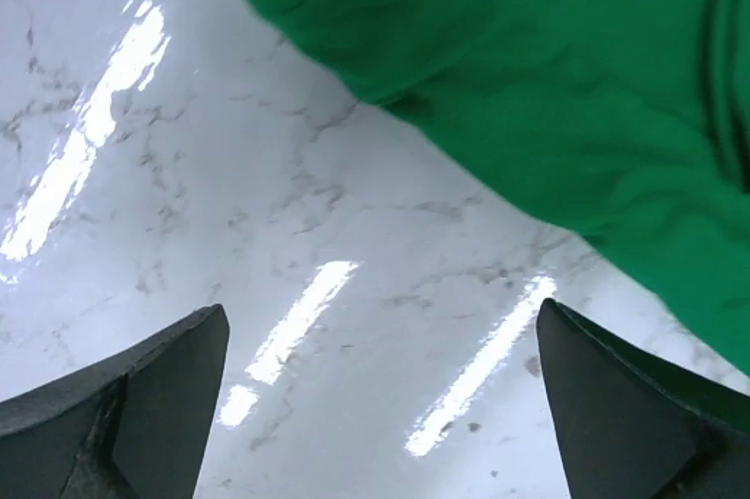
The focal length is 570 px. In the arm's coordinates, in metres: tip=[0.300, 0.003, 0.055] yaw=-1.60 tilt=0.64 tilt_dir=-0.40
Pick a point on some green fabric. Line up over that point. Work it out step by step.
Green fabric: pixel (624, 60)
Going straight down, the gripper lands at: (349, 272)
Gap right in the image ≈ 0.089 m
Gap up in the image ≈ 0.067 m
Image right, in the arm's axes = (cos(yaw), sin(yaw)) = (cos(-1.60), sin(-1.60)) = (-0.029, -1.000)
Image up, in the arm's axes = (-sin(yaw), cos(yaw)) = (1.000, -0.029)
Move = gap right × image right + gap up × image up = 0.089 × (-0.029, -1.000) + 0.067 × (1.000, -0.029) = (0.064, -0.091) m
Target = tip + move = (0.300, 0.003) + (0.064, -0.091) = (0.364, -0.088) m
Length of the move = √(0.064² + (-0.091)²) = 0.111 m
Already lined up (within 0.02 m)? 0.111 ≥ 0.02, so no
